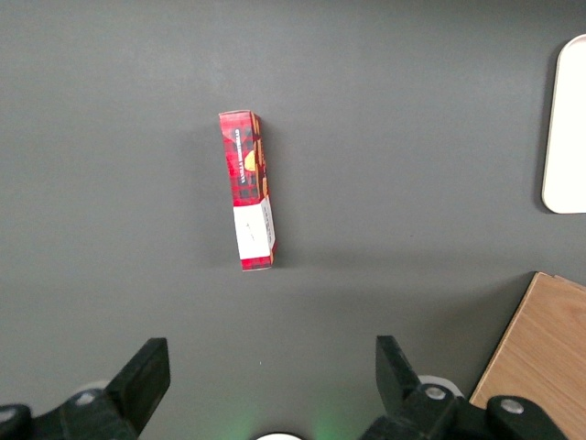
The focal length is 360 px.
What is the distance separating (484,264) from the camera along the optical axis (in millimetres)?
599

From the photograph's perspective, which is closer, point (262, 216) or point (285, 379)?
point (262, 216)

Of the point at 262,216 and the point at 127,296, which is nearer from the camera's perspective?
the point at 262,216

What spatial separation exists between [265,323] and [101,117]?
1.385 ft

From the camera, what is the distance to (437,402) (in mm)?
98

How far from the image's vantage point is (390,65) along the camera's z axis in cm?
53.3

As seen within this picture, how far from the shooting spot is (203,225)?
1.903 ft

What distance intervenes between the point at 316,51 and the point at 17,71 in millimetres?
445

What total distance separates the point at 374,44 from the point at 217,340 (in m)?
0.545

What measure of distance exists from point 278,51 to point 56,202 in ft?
1.395

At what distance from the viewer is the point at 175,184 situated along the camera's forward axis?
56.6cm

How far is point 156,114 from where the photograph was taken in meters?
0.543

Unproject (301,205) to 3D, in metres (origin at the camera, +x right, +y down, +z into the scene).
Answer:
(0.010, -0.031, 0.575)

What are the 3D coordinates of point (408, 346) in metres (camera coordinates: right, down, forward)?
(0.201, 0.215, 0.629)

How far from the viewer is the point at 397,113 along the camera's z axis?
547mm

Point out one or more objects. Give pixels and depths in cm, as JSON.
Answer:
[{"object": "box", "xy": [250, 189], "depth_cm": 46.7}]

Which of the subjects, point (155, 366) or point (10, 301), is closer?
point (155, 366)

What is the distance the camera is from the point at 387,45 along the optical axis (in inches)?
20.75
